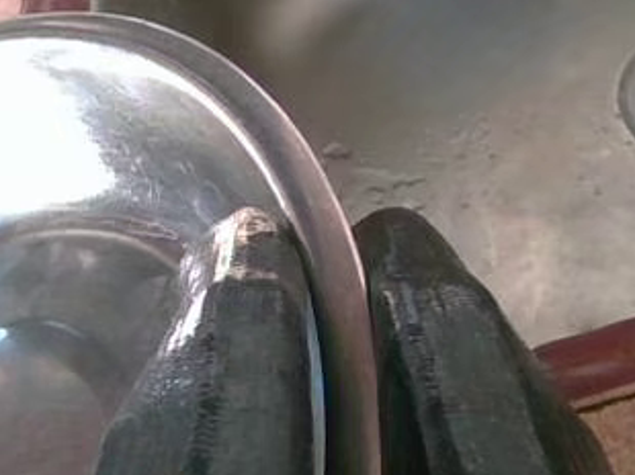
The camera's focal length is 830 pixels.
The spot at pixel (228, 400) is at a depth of 6 cm.
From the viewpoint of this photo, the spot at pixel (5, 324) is 16 cm away.
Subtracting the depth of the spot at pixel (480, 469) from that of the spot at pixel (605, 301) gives 24 cm.
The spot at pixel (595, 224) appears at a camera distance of 32 cm.
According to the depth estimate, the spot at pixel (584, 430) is 7 cm from the camera.
